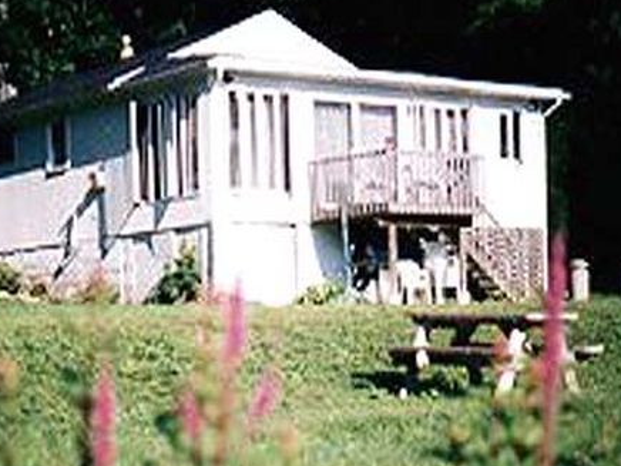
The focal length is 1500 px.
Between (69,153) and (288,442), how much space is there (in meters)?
27.4

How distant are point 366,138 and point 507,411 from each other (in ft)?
79.7

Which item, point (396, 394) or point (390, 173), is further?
point (390, 173)

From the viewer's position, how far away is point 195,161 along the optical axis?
85.4 ft

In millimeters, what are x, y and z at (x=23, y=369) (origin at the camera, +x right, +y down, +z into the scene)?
(-2726, 1298, 14193)

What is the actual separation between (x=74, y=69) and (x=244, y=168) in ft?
64.6

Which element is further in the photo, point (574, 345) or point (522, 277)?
point (522, 277)

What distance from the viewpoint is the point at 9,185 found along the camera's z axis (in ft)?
106

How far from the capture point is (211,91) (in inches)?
1007

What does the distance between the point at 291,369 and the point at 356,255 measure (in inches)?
419

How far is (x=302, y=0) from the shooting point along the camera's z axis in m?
45.4

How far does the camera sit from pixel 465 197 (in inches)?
1062

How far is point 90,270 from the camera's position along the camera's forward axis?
1125 inches

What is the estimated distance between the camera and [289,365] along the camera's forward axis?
16.5 meters

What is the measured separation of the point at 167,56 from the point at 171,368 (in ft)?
46.8

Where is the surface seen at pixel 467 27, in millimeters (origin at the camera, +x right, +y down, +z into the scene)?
(4259, -5547, 40898)

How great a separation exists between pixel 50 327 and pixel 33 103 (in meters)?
16.0

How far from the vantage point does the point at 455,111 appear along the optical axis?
95.0ft

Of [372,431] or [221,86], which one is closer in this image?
[372,431]

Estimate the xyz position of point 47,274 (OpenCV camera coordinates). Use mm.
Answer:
(-5332, 837, 30389)

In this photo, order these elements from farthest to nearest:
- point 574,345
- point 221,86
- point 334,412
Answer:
1. point 221,86
2. point 574,345
3. point 334,412

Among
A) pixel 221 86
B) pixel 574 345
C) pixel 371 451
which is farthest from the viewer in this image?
pixel 221 86

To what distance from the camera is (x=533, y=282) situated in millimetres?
28374
